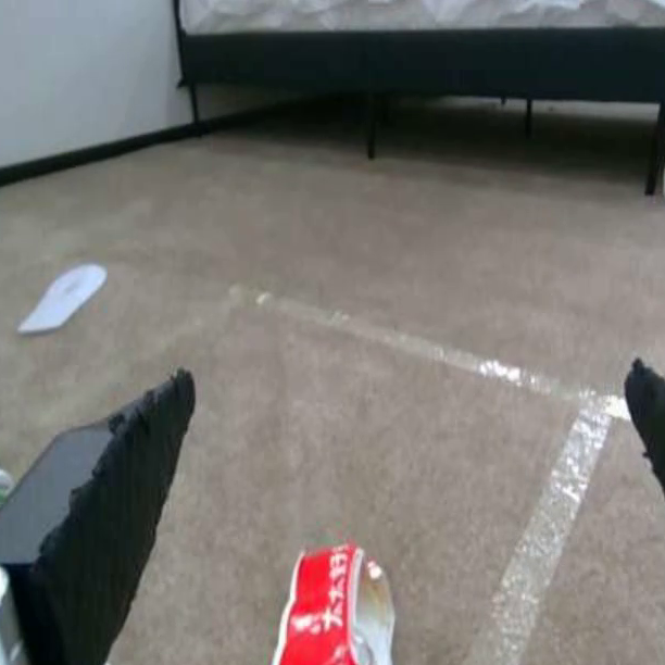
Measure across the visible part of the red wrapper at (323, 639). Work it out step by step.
Actual size ≈ 10.0 cm
Edges: (278, 639), (392, 639)
Size in pixels = 392 - 278 = 114 px
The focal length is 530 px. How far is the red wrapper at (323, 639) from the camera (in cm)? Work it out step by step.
Distance = focal length × actual size / size in pixels = 530 × 10.0 / 114 = 46.5 cm
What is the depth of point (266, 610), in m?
0.51
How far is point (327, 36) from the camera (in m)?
1.98
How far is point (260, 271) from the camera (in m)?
1.18
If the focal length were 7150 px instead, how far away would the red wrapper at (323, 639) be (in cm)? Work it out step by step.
Distance = focal length × actual size / size in pixels = 7150 × 10.0 / 114 = 627.2 cm
